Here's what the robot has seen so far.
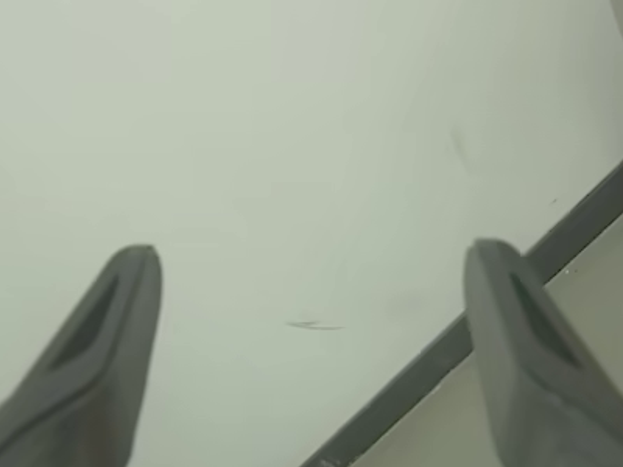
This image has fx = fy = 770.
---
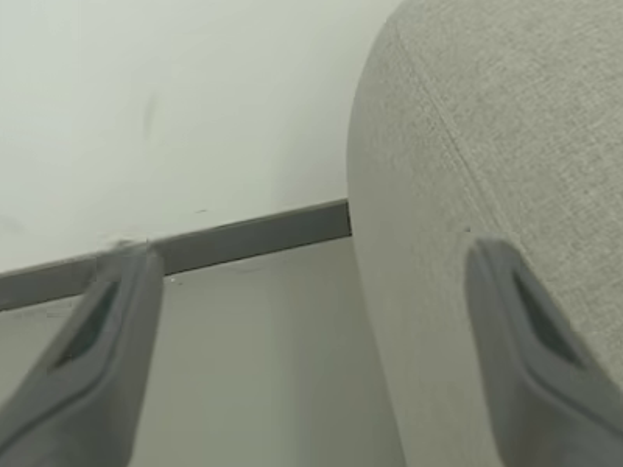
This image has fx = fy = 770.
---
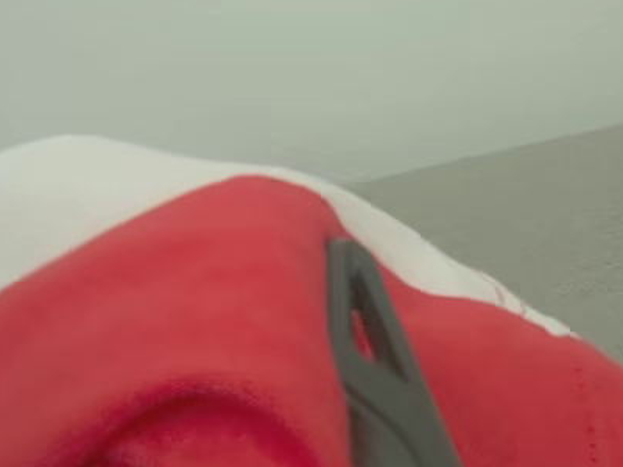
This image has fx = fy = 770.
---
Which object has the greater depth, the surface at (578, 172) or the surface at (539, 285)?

The surface at (578, 172) is more distant.

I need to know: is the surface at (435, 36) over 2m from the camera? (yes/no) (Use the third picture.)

No

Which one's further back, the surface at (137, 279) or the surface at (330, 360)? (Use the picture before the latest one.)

Farther: the surface at (330, 360)

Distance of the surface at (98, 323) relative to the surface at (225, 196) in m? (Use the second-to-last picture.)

Just about 0.704m.

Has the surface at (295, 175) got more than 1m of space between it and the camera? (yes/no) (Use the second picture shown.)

No

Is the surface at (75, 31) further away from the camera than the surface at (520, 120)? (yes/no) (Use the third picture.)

No

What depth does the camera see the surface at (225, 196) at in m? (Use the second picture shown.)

0.795m, roughly.

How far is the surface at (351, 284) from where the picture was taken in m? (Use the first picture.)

It's about 0.891m away.

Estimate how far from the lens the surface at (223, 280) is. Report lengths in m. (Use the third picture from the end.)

I'd say 0.879m.

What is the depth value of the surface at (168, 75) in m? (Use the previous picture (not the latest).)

It's roughly 0.714m from the lens.

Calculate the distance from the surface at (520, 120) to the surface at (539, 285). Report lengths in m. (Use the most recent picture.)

About 0.501m.

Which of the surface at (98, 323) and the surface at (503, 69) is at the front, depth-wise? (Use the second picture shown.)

That's the surface at (98, 323).

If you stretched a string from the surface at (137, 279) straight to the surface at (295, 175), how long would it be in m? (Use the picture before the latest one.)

I'd say 0.698m.

